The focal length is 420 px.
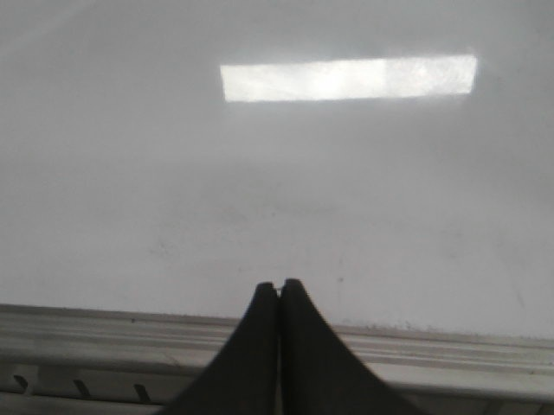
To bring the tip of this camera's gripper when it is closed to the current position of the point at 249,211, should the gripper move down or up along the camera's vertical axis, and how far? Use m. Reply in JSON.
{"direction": "up", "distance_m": 0.026}

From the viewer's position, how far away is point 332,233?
18.4 cm

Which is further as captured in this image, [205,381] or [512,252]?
[512,252]

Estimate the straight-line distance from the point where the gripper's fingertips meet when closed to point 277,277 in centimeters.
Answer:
6.0

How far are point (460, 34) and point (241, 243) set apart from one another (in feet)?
0.46

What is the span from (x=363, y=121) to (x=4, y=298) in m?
0.17

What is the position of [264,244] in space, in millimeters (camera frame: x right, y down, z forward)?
(-7, 20, 184)

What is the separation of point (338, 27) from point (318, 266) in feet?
0.37

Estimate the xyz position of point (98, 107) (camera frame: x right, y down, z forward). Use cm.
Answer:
(-8.5, -4.2, 19.9)

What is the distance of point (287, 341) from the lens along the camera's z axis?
3.38 inches

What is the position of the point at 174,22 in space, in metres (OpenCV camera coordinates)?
(-0.051, -0.084, 0.204)

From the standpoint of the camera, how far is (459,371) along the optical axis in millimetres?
177

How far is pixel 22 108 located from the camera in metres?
0.20

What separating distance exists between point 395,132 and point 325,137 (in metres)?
0.03

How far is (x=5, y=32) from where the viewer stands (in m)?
0.21

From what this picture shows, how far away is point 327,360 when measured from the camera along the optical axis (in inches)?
2.97

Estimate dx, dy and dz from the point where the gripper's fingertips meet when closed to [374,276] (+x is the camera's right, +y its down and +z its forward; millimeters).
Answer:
(38, 0, 59)

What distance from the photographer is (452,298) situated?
0.17 meters

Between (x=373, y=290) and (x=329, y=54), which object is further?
(x=329, y=54)

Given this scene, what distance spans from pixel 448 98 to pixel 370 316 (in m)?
0.11

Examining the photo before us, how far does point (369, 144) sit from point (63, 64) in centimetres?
14.9

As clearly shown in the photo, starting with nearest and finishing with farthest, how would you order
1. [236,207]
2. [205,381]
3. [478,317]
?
[205,381] < [478,317] < [236,207]

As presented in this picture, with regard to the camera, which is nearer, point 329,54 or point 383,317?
point 383,317

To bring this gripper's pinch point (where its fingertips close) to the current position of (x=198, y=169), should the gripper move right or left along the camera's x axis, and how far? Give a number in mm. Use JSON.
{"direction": "left", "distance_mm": 38}

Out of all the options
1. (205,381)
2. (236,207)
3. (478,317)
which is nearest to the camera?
(205,381)

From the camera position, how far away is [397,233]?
18.3cm

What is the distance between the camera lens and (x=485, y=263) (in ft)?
0.57
